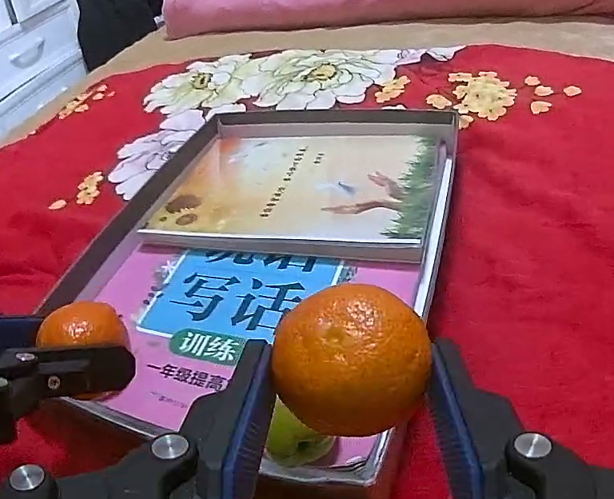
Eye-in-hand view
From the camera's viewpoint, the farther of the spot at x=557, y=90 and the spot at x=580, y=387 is the spot at x=557, y=90.
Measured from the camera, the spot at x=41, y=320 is 20 centimetres away.
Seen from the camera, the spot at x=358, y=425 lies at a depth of 10 centimetres.
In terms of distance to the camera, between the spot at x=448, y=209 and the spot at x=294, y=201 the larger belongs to the spot at x=294, y=201.
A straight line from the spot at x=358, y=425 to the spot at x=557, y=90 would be 39 centimetres long.
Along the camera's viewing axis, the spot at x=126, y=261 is 34 centimetres out.
